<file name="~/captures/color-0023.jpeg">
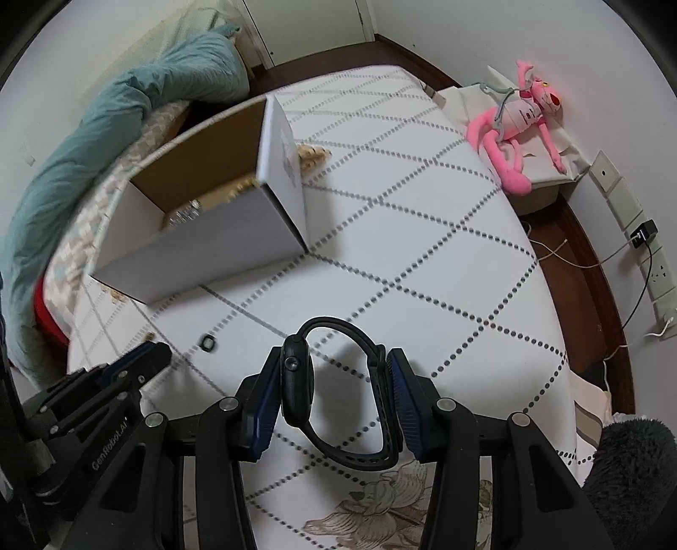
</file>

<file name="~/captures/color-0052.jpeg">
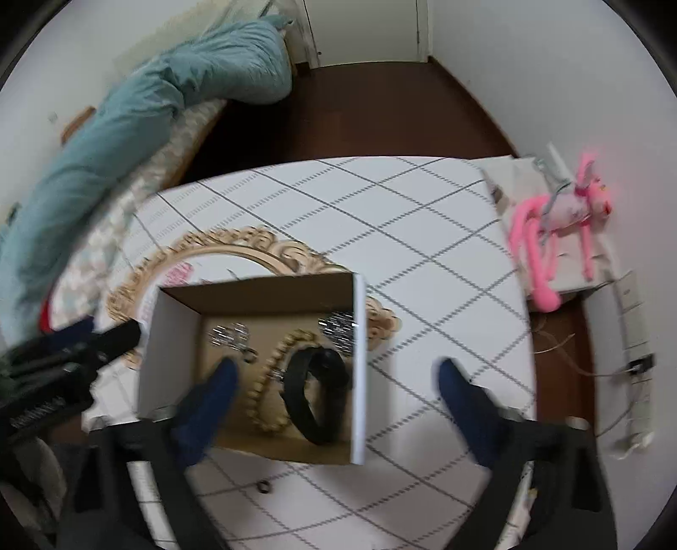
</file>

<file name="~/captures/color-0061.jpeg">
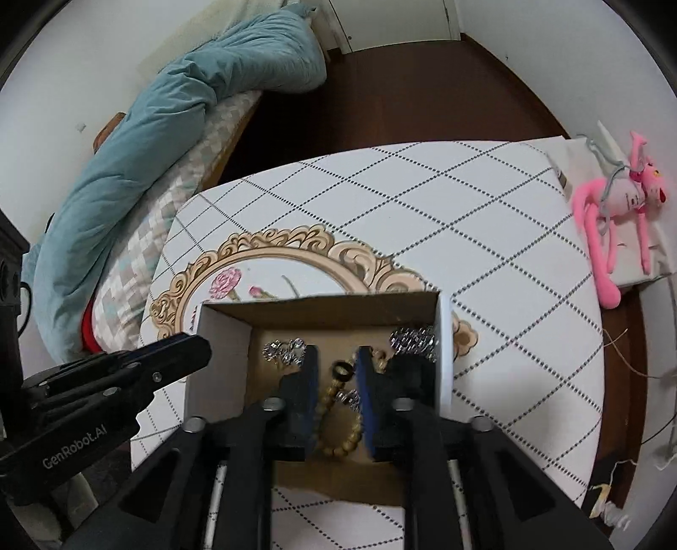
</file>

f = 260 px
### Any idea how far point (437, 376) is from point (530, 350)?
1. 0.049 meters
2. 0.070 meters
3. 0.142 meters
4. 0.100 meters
4

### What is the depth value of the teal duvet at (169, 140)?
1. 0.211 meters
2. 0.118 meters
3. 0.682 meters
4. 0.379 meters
4

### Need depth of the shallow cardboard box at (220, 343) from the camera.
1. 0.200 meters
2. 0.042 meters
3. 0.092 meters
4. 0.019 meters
1

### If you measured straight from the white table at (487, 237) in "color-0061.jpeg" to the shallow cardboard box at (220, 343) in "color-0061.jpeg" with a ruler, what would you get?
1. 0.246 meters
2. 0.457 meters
1

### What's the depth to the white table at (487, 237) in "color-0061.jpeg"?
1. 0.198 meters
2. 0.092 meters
1

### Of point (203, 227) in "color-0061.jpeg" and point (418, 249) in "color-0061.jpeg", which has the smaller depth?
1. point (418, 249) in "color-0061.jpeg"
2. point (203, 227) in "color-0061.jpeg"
1

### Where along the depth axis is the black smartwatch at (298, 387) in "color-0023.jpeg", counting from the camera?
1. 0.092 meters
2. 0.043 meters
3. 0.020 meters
1

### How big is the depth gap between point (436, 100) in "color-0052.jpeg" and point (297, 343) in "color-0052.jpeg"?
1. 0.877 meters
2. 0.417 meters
1

